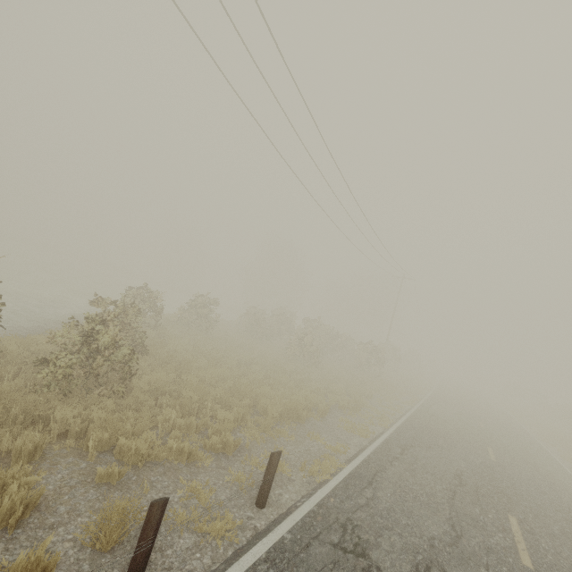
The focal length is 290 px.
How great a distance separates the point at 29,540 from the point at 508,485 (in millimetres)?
12460

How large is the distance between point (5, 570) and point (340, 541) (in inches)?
173

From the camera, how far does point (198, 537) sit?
13.8 ft

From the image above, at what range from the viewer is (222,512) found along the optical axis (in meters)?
4.82

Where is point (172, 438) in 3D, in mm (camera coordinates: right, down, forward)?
(-2488, 3353, 6293)

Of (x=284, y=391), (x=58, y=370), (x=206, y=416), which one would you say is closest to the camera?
(x=58, y=370)

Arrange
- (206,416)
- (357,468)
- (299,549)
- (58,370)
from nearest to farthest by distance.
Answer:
(299,549), (58,370), (357,468), (206,416)

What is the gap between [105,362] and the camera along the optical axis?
6891 mm

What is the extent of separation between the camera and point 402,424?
13172 mm

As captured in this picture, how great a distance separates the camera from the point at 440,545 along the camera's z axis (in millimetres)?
5340

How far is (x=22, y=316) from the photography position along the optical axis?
1255 cm

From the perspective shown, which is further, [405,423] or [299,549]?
[405,423]

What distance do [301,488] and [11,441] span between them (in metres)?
5.47

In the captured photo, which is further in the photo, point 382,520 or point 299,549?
point 382,520

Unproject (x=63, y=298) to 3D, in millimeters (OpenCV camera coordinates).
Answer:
(-14899, 866, 19109)

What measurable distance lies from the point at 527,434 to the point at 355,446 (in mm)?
20209

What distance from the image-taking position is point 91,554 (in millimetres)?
3516

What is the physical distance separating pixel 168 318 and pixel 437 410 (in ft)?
62.3

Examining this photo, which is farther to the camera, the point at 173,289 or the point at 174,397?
the point at 173,289

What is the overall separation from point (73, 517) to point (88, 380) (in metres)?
4.43

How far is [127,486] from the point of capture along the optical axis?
4734 millimetres

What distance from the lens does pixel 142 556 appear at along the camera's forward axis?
3.24 m

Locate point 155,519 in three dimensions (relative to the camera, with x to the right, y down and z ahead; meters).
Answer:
(-1.50, 2.67, 3.27)
